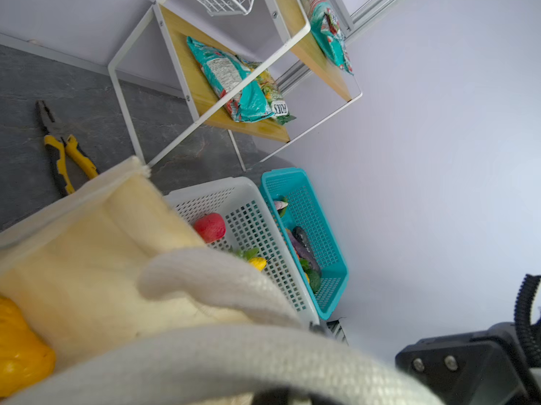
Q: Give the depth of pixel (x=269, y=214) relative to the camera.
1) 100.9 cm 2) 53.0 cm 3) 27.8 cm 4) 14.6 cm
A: 2
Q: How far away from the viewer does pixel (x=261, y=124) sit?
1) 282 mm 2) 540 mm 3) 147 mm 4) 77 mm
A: 2
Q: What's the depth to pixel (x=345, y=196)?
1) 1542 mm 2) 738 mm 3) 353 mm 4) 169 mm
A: 2
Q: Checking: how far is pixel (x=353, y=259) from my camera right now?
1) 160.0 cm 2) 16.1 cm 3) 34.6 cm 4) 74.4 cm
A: 4
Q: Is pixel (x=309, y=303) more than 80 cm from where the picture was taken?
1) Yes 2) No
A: 2
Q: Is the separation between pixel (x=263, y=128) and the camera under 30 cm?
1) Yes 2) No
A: 2
